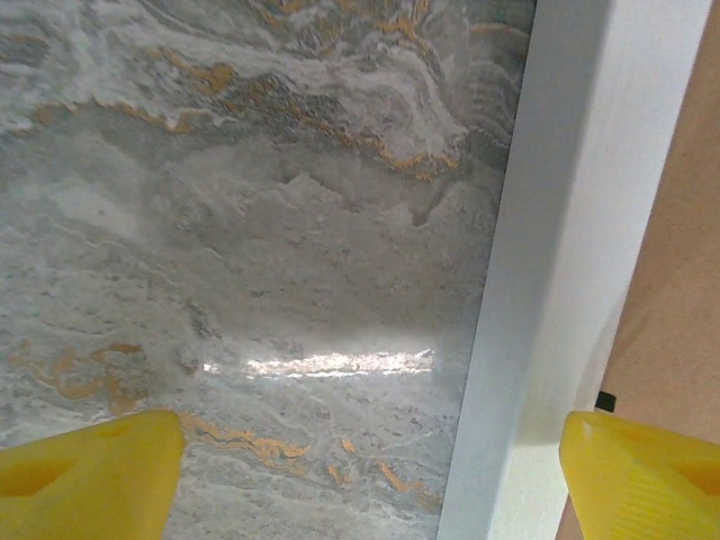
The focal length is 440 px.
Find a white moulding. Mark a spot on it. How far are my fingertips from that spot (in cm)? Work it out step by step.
Where the fingertips would meet: pixel (371, 436), depth ≈ 9.3 cm
White moulding: pixel (609, 68), depth ≈ 7.4 cm
Forward = object depth - fingertip depth = 7.4 - 9.3 = -1.9 cm
Right of the fingertips ≈ 4.0 cm
Down from the fingertips ≈ -6.9 cm
Straight-line distance = √(forward² + right² + down²) = √((-1.9)² + 4.0² + (-6.9)²) = 8.2 cm
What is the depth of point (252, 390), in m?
0.108
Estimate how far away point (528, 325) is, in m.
0.090
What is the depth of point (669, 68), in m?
0.075
